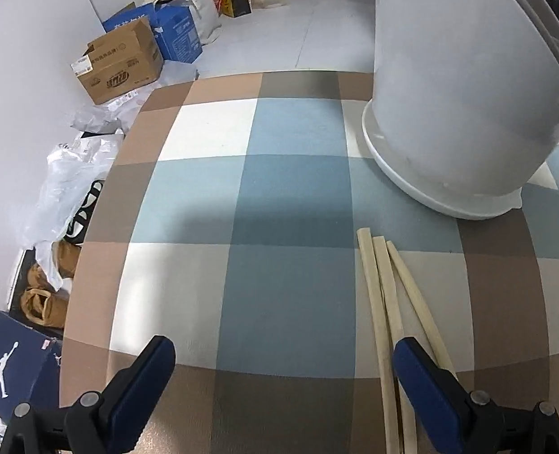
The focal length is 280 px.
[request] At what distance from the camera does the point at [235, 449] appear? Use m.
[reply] 0.092
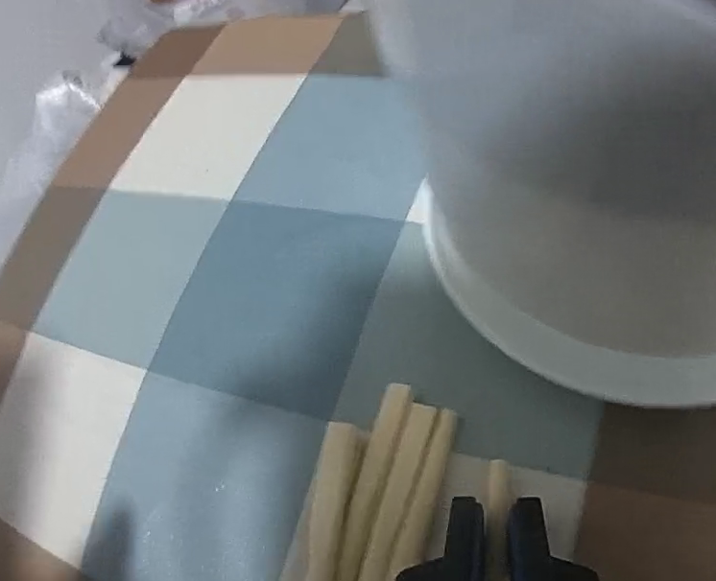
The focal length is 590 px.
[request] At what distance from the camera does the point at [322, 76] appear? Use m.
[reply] 0.227
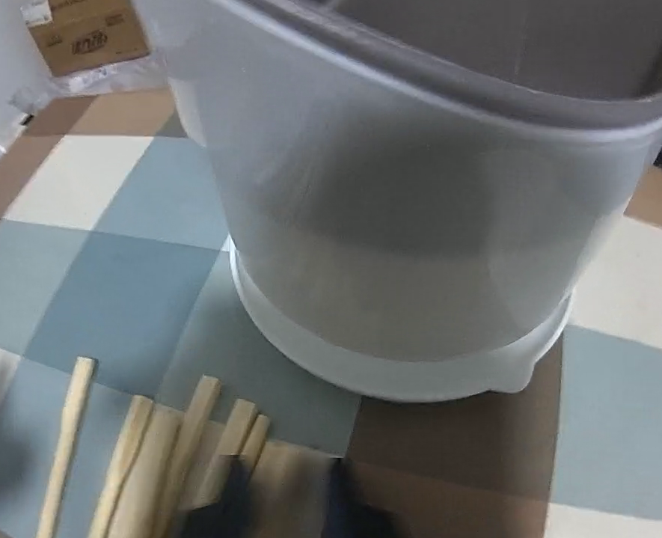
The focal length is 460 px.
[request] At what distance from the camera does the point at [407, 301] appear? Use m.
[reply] 0.083
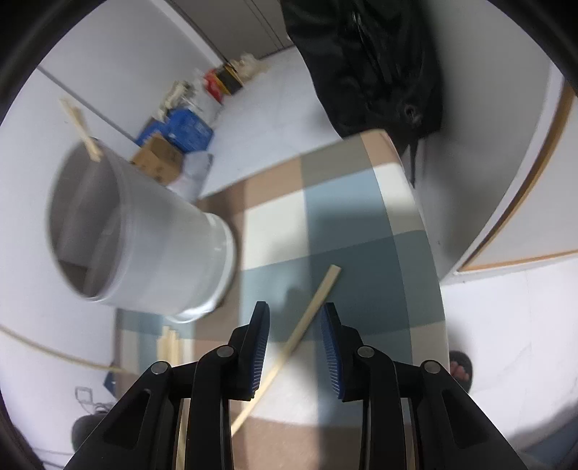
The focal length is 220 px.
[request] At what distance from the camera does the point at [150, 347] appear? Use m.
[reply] 0.208
